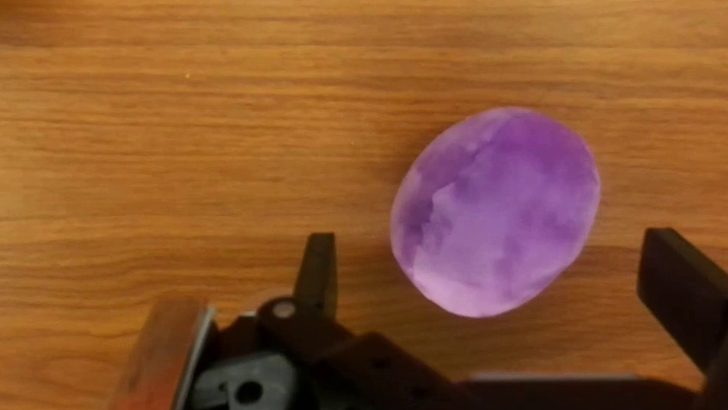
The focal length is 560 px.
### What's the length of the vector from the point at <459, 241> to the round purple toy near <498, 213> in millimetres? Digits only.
15

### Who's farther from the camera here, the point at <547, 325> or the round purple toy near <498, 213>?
point at <547, 325>

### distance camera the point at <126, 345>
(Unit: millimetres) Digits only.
248

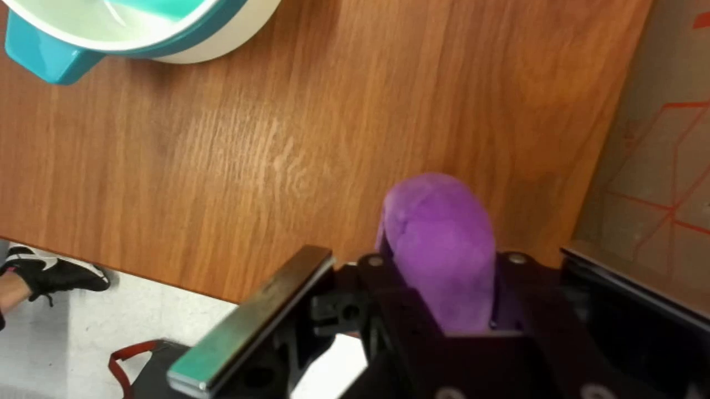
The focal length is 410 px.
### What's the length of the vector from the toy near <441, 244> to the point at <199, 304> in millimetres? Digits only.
1145

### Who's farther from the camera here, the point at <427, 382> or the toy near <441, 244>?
toy near <441, 244>

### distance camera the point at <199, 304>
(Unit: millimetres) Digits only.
1143

